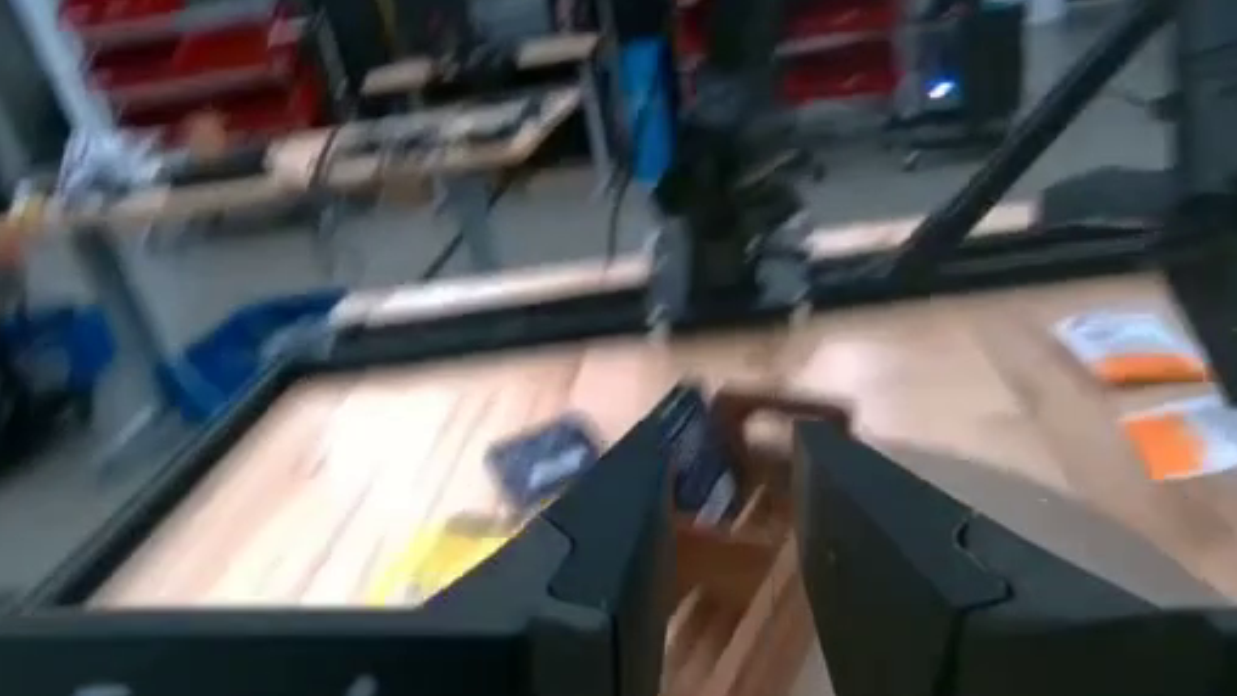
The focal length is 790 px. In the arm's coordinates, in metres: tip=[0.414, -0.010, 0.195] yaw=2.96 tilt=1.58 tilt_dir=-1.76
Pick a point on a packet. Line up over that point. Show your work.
Packet: pixel (1211, 424)
Spot straight below the gripper: below the image
Error right in the image ≈ 0.246 m
Error up in the image ≈ 0.263 m
Image right, in the arm's axes = (cos(yaw), sin(yaw)) = (cos(2.96), sin(2.96)) = (-0.984, 0.181)
Image up, in the arm's axes = (-sin(yaw), cos(yaw)) = (-0.181, -0.984)
Move = error right × image right + error up × image up = 0.246 × (-0.984, 0.181) + 0.263 × (-0.181, -0.984) = (-0.290, -0.214) m
Goal = tip + move = (0.414, -0.010) + (-0.290, -0.214) = (0.124, -0.224) m
Distance to move = √((-0.290)² + (-0.214)²) = 0.360 m
Lined up before the move (within 0.02 m)? 0.360 ≥ 0.02, so no
